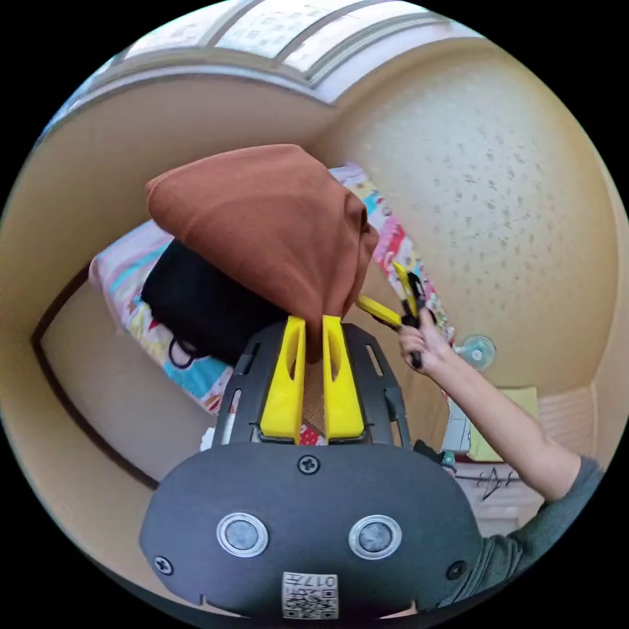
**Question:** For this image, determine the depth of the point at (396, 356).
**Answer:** 90.1 centimeters

